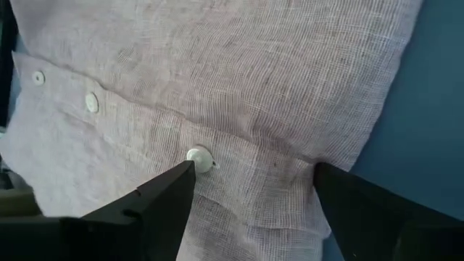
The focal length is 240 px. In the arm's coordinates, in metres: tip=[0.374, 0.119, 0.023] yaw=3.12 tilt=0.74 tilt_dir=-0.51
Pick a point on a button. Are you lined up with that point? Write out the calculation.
Button: at (199, 156)
Spot straight below the gripper: (255, 171)
Offset right in the picture ≈ -0.025 m
Offset up in the picture ≈ 0.006 m
Picture right, in the arm's axes = (cos(yaw), sin(yaw)) = (cos(3.12), sin(3.12)) = (-1.000, 0.022)
Picture up, in the arm's axes = (-sin(yaw), cos(yaw)) = (-0.022, -1.000)
Move = offset right · picture right + offset up · picture up = -0.025 · (-1.000, 0.022) + 0.006 · (-0.022, -1.000) = (0.025, -0.007) m
New position = tip + move = (0.374, 0.119) + (0.025, -0.007) = (0.399, 0.112) m
Distance to move = √(0.025² + (-0.007)²) = 0.026 m
Lined up (within 0.02 m)? 0.026 ≥ 0.02, so no
